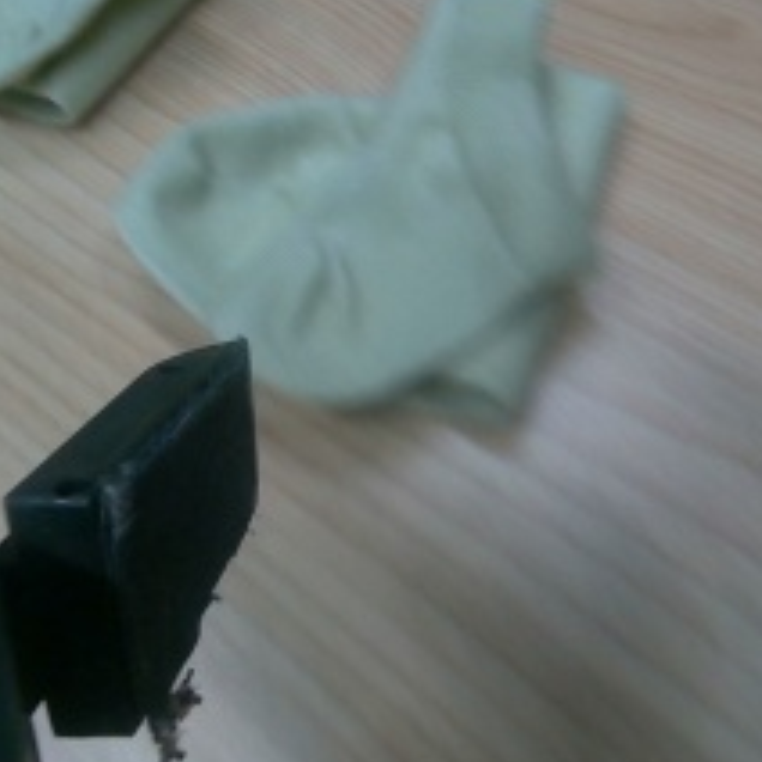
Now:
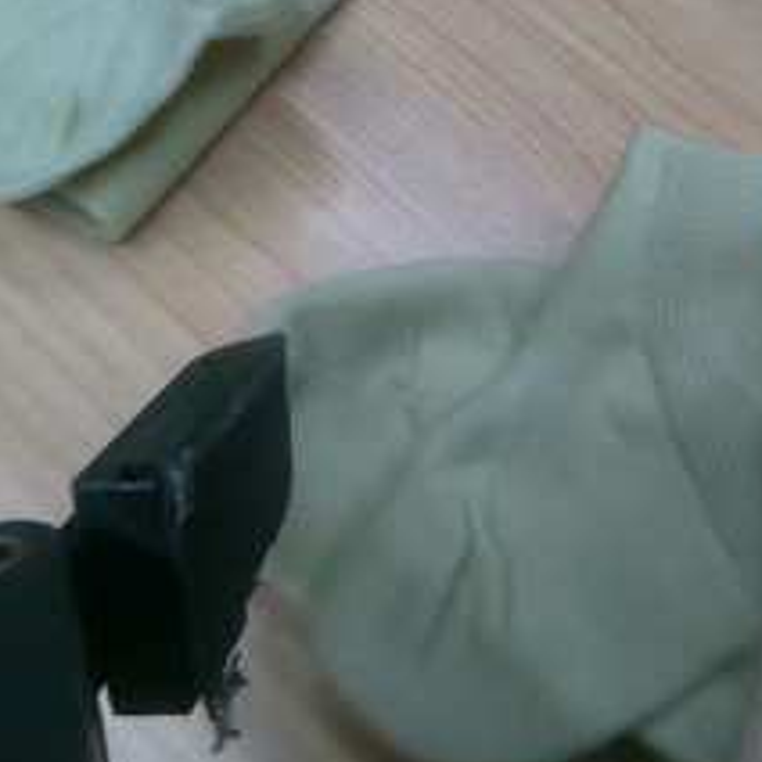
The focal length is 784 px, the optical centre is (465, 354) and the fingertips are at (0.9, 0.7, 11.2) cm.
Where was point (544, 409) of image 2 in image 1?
[380, 179]
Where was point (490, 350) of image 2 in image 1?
[345, 154]
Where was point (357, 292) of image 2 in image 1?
[246, 126]
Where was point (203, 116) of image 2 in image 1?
[133, 32]
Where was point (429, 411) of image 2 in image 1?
[303, 202]
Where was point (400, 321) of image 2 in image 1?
[280, 143]
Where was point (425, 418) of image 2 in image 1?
[301, 207]
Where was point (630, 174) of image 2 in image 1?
[437, 17]
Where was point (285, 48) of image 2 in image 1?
out of view
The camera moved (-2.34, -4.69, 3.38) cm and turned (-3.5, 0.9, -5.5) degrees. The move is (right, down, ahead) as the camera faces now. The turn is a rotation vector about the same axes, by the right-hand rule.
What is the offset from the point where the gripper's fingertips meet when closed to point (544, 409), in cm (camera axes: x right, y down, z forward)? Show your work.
Same point in image 1: (380, 179)
Lens distortion: small
Corrected for the turn = (380, 179) rotated by (3.5, -0.9, 5.5) degrees = (386, 120)
Shift in y = 120 − 409 = -289 px
Pixels from centre = 120 − 354 = -234 px
Depth = (focal length × move down − pixels from centre × move ahead) ÷ shift = (784 × (-4.69) − (-234) × 3.38) ÷ (-289) = (-3676.96 − (-790.92)) ÷ (-289) = -2886.04 ÷ (-289) = 10.0 cm
Right of the camera = (x − centre x) × depth ÷ focal length = (544 − 465) × 10.0 ÷ 784 = 1.0 cm
Down from the camera = (y − centre y) × depth ÷ focal length = (409 − 354) × 10.0 ÷ 784 = 0.7 cm
From the fingertips = (right, down, depth) − fingertips = (1.0, 0.7, 10.0) − (0.9, 0.7, 11.2) = (0.1, 0.0, -1.2) cm
Would the fingertips close on that exact spot? yes
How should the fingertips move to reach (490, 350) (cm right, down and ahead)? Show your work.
Same point in image 1: (345, 154)
Lens distortion: small
Corrected for the turn = (345, 154) rotated by (3.5, -0.9, 5.5) degrees = (353, 90)
Shift in y = 90 − 350 = -260 px
Pixels from centre = 90 − 354 = -264 px
Depth = (focal length × move down − pixels from centre × move ahead) ÷ shift = (784 × (-4.69) − (-264) × 3.38) ÷ (-260) = (-3676.96 − (-892.32)) ÷ (-260) = -2784.64 ÷ (-260) = 10.7 cm
Right of the camera = (x − centre x) × depth ÷ focal length = (490 − 465) × 10.7 ÷ 784 = 0.3 cm
Down from the camera = (y − centre y) × depth ÷ focal length = (350 − 354) × 10.7 ÷ 784 = -0.1 cm
From the fingertips = (right, down, depth) − fingertips = (0.3, -0.1, 10.7) − (0.9, 0.7, 11.2) = (-0.6, -0.8, -0.5) cm
Would the fingertips close on that exact spot? yes
